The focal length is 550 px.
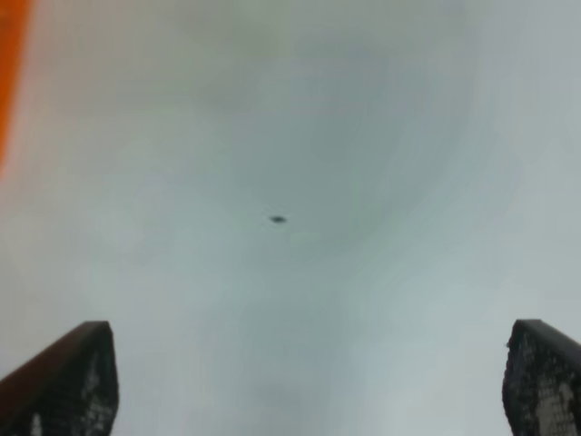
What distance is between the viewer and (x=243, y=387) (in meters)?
0.350

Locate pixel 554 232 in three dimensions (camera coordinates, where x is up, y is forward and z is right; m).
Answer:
(-0.009, 0.339, 0.159)

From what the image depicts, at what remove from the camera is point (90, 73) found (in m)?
0.322

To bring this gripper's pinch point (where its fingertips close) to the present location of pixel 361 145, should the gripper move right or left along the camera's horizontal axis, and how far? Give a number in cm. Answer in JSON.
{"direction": "right", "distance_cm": 3.9}

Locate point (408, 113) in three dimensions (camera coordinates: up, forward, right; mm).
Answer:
(62, 328, 69)

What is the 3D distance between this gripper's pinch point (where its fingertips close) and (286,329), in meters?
0.228

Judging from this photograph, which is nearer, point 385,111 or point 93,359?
point 93,359

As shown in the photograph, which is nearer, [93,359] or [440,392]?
[93,359]

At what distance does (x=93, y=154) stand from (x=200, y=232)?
7.7 centimetres

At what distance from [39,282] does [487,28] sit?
30.5cm

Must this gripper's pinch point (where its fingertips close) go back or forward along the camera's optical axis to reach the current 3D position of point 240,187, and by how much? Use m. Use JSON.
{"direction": "forward", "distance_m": 0.212}

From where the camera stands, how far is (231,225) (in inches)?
13.21

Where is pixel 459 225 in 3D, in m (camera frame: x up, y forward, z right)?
(-0.004, 0.338, 0.102)

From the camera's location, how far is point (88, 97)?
1.064 ft

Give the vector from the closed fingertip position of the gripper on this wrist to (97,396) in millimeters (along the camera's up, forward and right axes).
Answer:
(-4, -14, -40)

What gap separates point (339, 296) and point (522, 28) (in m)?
0.190

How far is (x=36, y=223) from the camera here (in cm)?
33.3

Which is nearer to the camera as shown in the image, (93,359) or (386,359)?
(93,359)

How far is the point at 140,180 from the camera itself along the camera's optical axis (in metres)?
0.331

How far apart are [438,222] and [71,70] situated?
234 millimetres

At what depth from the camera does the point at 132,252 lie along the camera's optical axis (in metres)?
0.337

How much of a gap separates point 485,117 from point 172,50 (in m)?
0.187

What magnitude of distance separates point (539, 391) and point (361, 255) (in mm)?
229

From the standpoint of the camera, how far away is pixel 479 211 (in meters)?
0.336

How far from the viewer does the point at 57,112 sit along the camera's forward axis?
325 millimetres
